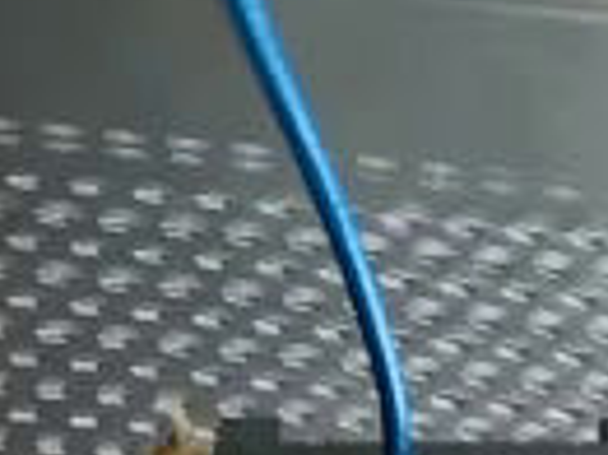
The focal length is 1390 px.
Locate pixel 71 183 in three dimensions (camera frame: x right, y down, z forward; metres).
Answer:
(-0.073, -0.014, 0.454)

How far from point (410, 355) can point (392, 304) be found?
0.019 m

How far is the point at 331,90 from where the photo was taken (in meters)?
0.439

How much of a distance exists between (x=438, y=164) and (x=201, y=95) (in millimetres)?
77

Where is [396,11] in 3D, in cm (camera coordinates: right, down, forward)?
(2.9, -6.6, 43.1)

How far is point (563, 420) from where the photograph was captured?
46.0 centimetres

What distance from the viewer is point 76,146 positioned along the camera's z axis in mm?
451

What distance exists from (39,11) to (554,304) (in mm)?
186

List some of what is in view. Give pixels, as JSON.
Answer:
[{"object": "cable", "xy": [290, 118]}]

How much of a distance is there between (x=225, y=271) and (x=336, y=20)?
89 mm

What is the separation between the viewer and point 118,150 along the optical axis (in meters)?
0.450

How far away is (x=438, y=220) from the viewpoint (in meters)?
0.447

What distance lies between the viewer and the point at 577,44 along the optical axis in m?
0.428

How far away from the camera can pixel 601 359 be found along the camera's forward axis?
0.454 metres

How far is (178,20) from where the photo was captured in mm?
437
